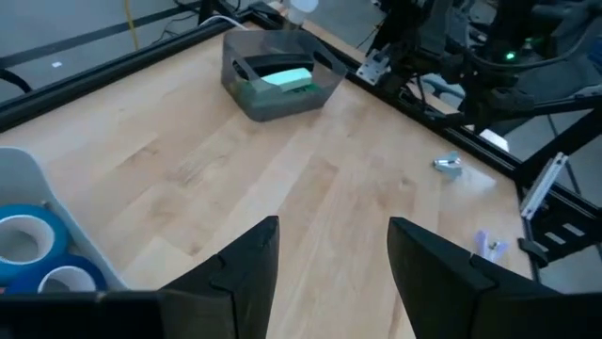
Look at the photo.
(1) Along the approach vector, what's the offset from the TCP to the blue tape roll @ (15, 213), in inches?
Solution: About 5.0 inches, forward only.
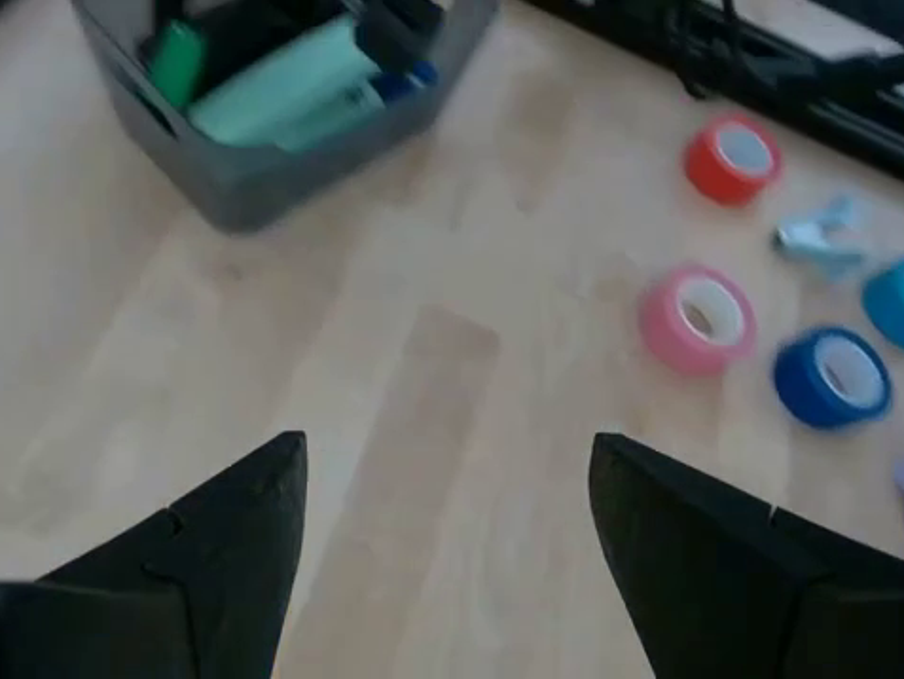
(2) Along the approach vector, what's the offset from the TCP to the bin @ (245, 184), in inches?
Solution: About 8.1 inches, forward only.
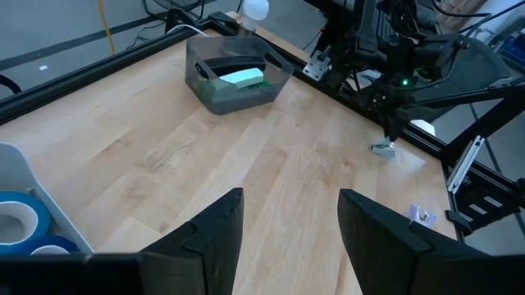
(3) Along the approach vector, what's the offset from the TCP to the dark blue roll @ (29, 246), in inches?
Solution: About 3.8 inches, forward only.
